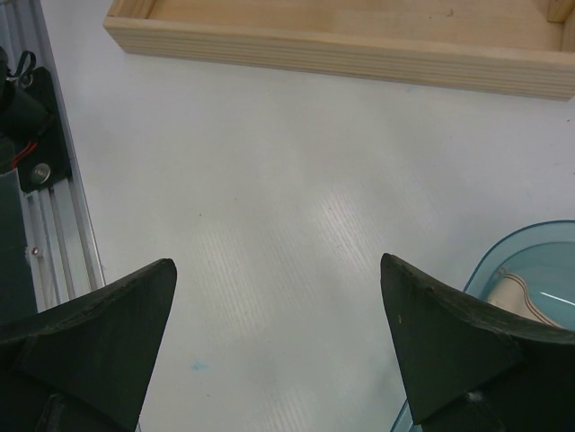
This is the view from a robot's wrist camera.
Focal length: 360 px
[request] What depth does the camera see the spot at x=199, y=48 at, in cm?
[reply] about 45.6 cm
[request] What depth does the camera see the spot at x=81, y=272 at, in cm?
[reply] about 42.2 cm
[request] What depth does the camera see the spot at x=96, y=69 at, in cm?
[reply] about 51.5 cm
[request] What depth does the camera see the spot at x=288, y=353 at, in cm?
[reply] about 35.0 cm
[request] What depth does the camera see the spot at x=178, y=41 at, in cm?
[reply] about 45.6 cm
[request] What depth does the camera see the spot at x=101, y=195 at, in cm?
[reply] about 44.8 cm
